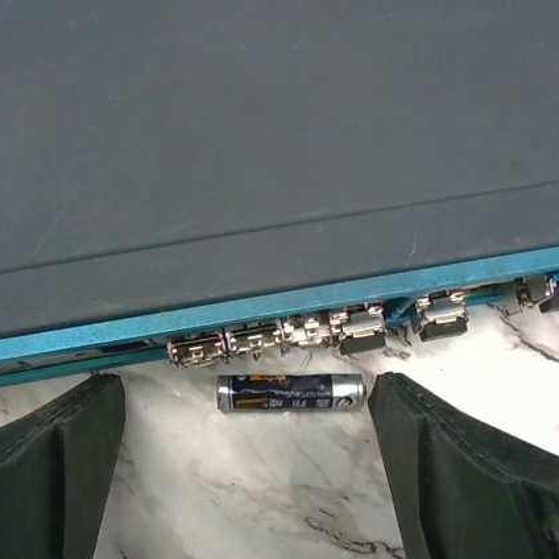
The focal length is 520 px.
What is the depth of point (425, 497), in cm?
10.4
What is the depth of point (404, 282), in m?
0.12
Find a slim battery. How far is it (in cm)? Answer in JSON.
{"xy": [317, 392], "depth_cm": 14.9}
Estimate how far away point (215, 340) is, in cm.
12.4
